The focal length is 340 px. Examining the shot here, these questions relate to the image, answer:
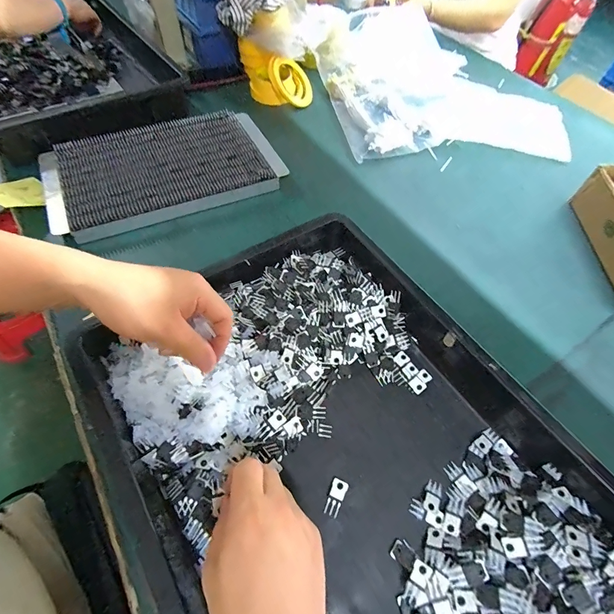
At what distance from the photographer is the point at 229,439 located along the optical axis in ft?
1.154

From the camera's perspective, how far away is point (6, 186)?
1.874 feet

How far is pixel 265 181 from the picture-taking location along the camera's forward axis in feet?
1.930

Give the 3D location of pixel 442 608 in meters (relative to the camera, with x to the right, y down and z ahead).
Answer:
(0.117, 0.261, 0.294)

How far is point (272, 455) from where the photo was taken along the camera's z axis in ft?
1.176

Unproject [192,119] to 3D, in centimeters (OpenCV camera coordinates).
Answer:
(-22.1, -36.3, 65.9)

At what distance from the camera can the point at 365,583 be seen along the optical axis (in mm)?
314

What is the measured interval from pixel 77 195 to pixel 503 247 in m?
0.747

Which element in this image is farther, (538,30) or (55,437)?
(538,30)

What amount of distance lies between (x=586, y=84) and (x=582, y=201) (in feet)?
2.871

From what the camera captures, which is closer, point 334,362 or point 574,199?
point 334,362

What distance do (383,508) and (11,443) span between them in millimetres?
1295

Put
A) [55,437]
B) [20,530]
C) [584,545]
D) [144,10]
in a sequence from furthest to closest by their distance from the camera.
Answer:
1. [55,437]
2. [144,10]
3. [20,530]
4. [584,545]

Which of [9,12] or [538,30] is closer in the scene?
[9,12]

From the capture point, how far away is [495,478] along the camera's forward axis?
35.1 cm

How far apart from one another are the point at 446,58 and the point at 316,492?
1017mm

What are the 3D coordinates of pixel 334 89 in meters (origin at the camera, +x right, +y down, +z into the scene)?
(0.063, -0.500, 0.784)

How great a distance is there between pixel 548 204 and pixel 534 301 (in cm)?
21.3

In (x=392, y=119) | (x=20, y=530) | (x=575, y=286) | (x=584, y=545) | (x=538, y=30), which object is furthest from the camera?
(x=538, y=30)

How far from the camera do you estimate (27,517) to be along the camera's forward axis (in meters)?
0.410

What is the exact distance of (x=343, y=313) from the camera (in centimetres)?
42.5

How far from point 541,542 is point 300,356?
284mm

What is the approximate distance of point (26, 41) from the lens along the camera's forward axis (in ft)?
2.393
